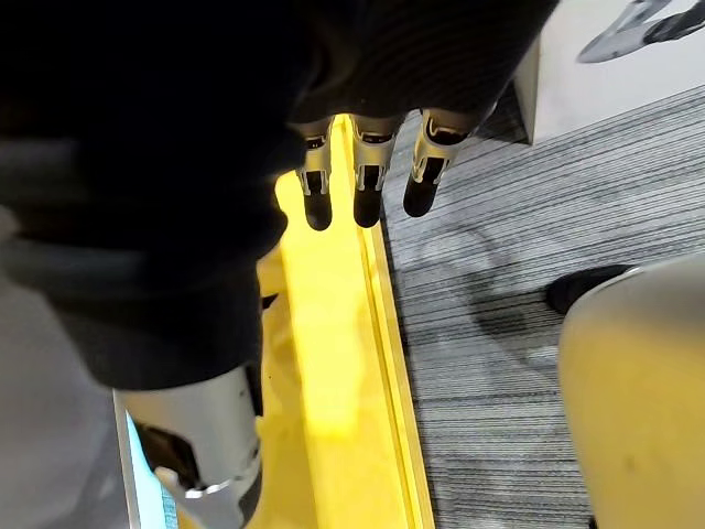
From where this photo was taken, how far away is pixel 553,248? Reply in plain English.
The camera depth at pixel 553,248 is 0.490 m.
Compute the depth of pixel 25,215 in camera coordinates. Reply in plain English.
From where the picture was taken, pixel 25,215 is about 0.046 m away.
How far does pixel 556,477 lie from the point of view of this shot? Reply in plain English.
Looking through the camera, pixel 556,477 is about 0.478 m away.
